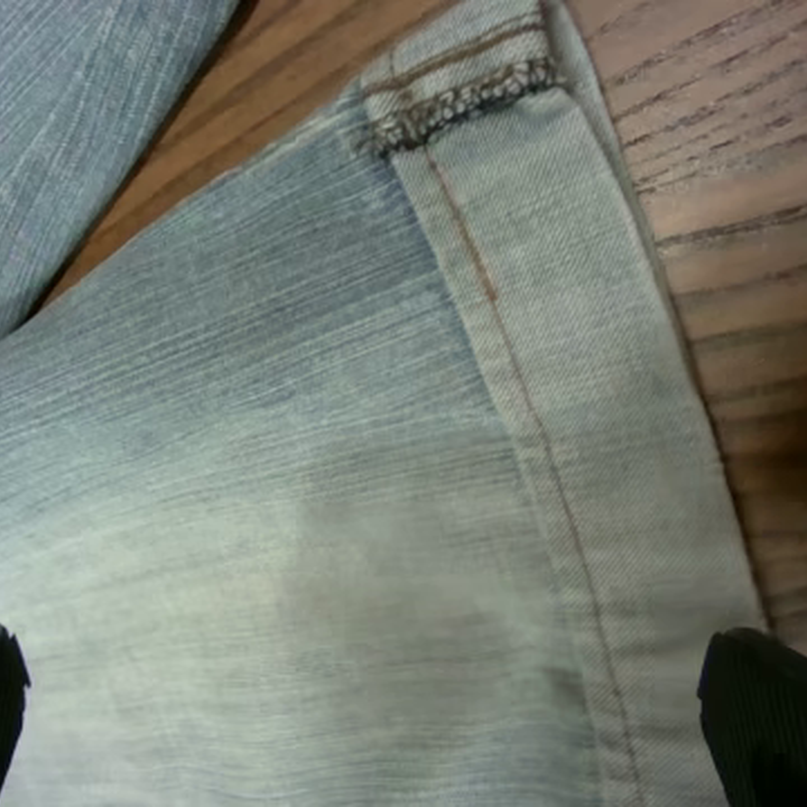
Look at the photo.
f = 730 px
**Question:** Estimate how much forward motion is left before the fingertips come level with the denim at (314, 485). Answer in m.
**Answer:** 0.068

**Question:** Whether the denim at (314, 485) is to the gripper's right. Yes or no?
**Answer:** No

